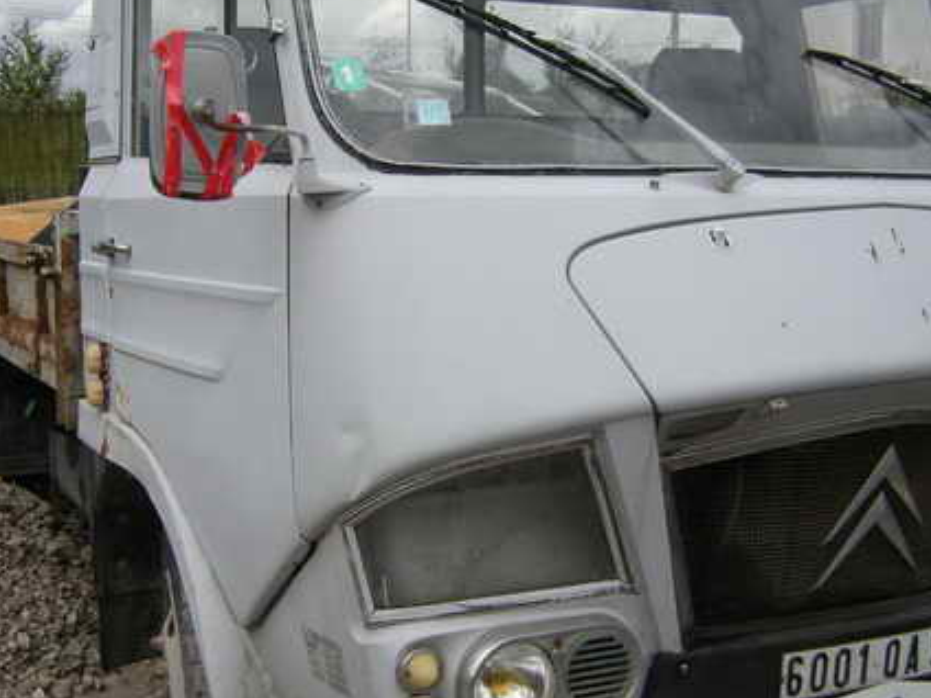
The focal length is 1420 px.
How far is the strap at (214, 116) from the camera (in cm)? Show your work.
Edges: (205, 31), (205, 202)
Physical size: about 26.0 cm
Size in pixels = 202 - 31 = 171 px
Distance from the camera = focal length * physical size / size in pixels = 1420 * 26.0 / 171 = 215.9 cm
